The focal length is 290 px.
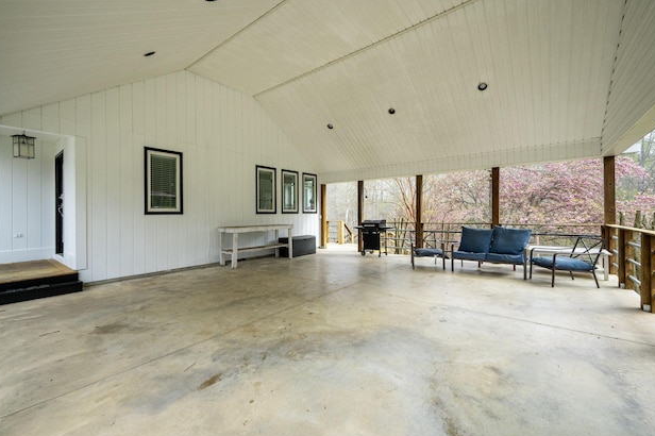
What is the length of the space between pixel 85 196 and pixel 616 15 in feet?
25.9

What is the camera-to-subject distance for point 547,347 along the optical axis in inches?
99.0

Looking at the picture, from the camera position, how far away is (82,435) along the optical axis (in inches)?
59.7

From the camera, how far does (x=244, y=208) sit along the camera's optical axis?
23.7 ft

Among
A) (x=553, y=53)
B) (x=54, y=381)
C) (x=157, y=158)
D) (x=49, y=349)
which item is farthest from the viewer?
(x=157, y=158)

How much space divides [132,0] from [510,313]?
4890mm

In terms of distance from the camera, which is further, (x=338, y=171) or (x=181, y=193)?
(x=338, y=171)

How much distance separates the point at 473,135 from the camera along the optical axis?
6.34m

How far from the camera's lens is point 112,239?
4.94 metres

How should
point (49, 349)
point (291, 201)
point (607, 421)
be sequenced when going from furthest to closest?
1. point (291, 201)
2. point (49, 349)
3. point (607, 421)

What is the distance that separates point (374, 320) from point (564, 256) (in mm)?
5237

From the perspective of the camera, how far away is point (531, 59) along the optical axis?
4.57m

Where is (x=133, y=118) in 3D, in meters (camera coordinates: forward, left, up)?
(5.22, 3.46, 1.77)

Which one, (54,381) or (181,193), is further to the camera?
(181,193)

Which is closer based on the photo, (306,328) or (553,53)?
(306,328)

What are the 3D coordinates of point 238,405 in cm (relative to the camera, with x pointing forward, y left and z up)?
(175, 53, -112)

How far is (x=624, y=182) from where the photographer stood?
27.1 ft

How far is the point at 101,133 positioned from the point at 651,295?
8.00 m

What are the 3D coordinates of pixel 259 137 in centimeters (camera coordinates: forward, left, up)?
(767, 177, 210)

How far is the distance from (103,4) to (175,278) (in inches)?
163

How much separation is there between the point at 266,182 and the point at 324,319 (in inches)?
210

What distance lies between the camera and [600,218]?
8229 mm

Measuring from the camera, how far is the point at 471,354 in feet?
7.79
